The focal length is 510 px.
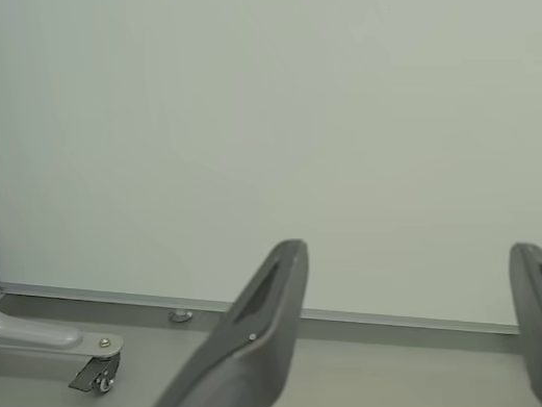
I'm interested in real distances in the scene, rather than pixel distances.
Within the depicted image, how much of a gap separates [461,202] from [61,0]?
0.609 metres

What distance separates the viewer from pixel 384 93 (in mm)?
718

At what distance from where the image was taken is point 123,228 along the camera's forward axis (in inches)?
33.36

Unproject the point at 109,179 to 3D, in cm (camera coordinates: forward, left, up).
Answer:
(81.7, 22.7, 3.4)

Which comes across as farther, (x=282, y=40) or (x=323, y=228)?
(x=323, y=228)

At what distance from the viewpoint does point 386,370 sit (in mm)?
848

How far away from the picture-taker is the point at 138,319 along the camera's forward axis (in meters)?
0.958

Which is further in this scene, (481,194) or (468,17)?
(481,194)

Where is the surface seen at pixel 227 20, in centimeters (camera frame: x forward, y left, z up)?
(70.7, 5.2, 23.9)

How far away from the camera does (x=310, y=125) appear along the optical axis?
749 millimetres

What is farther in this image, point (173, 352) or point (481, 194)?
point (173, 352)

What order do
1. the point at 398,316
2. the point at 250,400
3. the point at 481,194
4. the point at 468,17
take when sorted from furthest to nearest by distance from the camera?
the point at 398,316 > the point at 481,194 > the point at 468,17 > the point at 250,400

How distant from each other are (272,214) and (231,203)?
0.063 m

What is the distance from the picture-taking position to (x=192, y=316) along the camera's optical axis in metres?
0.971

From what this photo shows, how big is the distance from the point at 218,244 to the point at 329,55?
33.8cm

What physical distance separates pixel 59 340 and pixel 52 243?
160 mm

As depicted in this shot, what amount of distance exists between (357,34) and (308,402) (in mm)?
547

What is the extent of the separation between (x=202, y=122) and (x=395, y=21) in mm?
303

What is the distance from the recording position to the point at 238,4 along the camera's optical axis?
0.697 m

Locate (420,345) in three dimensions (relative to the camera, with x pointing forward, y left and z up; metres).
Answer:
(0.904, -0.274, -0.262)

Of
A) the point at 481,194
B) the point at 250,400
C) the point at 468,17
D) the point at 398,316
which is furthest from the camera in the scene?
the point at 398,316

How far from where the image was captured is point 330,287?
2.805 feet

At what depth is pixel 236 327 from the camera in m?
0.086
